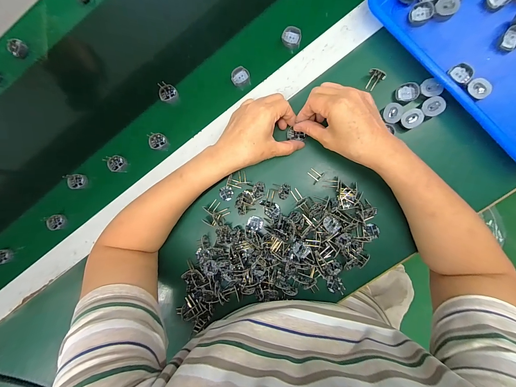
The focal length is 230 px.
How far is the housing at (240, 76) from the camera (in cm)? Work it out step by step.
Opposite edges: (240, 65), (240, 88)
Actual size ≈ 3.7 cm
Size in pixels = 88 − 65 = 23 px
Distance from the camera = focal length × actual size / size in pixels = 230 × 3.7 / 23 = 37.0 cm
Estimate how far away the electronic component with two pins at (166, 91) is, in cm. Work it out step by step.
Opposite edges: (158, 93), (178, 93)
Actual size ≈ 3.4 cm
Size in pixels = 178 − 158 = 20 px
Distance from the camera = focal length × actual size / size in pixels = 230 × 3.4 / 20 = 39.1 cm
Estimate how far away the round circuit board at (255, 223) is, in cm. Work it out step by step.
Opposite edges: (247, 223), (263, 223)
Actual size ≈ 2.6 cm
Size in pixels = 263 − 247 = 16 px
Distance from the camera = focal length × actual size / size in pixels = 230 × 2.6 / 16 = 37.4 cm
